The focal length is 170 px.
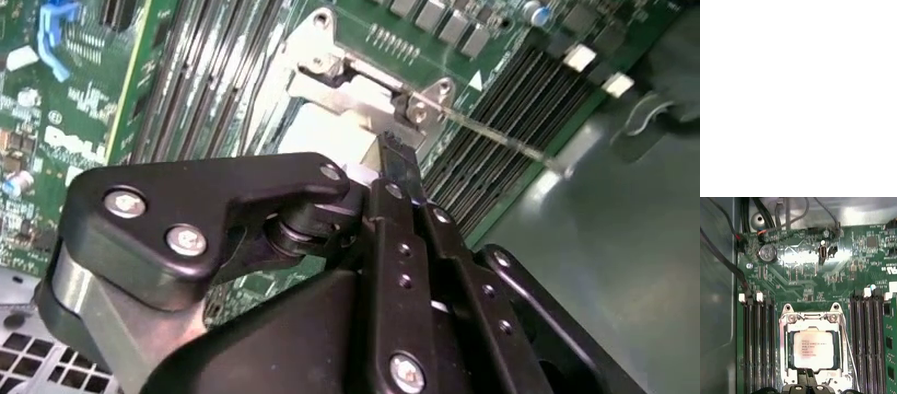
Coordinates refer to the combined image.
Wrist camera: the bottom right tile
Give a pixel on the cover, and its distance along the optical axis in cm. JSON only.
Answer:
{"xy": [811, 322], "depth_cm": 19.1}

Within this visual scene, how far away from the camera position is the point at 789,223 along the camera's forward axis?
0.202 metres

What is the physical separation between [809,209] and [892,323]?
0.159 m

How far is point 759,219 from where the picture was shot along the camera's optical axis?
21.0 cm

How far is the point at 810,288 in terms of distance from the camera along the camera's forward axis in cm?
19.9

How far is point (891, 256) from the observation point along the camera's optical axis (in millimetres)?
204

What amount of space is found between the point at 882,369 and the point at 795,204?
0.707 feet

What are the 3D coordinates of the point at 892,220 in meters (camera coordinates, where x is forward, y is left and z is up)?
(0.195, -0.104, 0.083)

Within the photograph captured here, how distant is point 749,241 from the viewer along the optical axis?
19.6 centimetres

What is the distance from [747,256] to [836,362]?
160 mm

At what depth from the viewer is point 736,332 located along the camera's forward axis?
192mm

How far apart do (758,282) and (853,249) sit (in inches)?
4.66

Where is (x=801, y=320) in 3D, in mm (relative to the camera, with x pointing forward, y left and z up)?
(190, -3, -28)

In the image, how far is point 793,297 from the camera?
19.7cm

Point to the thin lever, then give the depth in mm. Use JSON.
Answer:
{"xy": [847, 342], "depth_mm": 192}

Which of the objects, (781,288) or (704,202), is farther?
(781,288)

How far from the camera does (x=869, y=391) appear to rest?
18.7cm

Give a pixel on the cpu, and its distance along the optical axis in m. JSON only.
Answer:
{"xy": [811, 350], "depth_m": 0.189}

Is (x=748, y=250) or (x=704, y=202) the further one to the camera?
(x=748, y=250)
